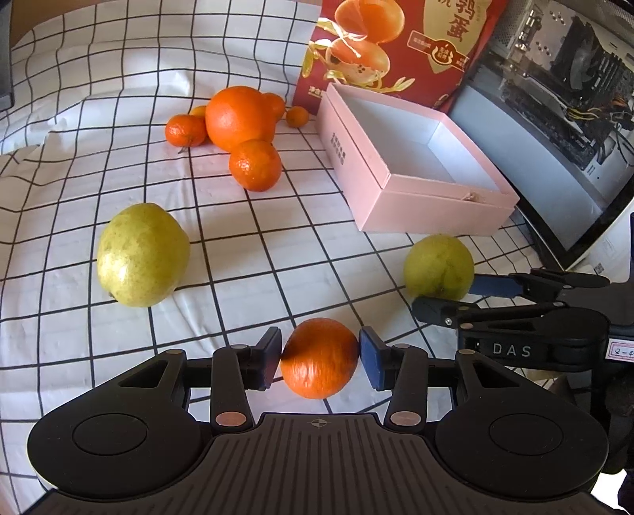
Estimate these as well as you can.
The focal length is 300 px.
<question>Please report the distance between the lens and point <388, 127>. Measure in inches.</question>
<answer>15.3 inches</answer>
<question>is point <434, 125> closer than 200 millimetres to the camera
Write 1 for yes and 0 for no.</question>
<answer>0</answer>
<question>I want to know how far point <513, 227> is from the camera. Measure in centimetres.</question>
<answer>37.4 centimetres</answer>
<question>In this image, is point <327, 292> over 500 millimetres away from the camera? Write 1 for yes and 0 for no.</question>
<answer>0</answer>
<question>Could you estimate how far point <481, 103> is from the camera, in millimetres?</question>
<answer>385 millimetres</answer>
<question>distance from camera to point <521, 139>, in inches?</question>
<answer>13.3 inches</answer>
